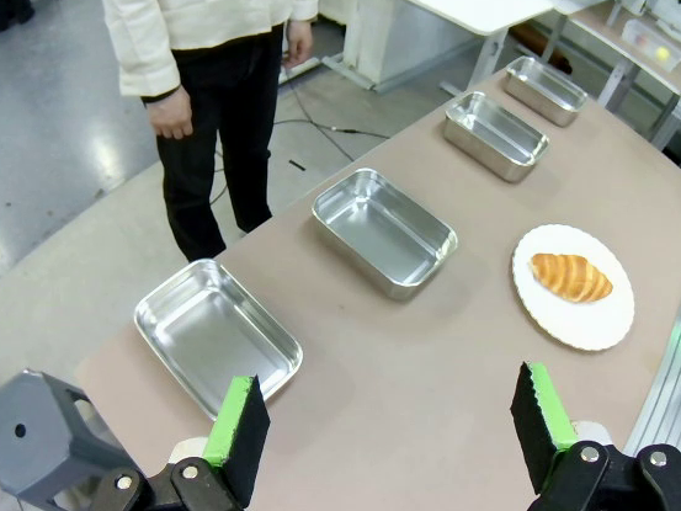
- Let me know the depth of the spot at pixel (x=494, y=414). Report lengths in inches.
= 20.1
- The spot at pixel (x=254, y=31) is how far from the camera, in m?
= 0.814
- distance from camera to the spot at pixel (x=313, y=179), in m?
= 1.905
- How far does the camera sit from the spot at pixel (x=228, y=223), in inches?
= 67.4
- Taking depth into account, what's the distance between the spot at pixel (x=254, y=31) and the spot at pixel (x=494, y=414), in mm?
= 805
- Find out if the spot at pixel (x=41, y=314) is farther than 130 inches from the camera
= no
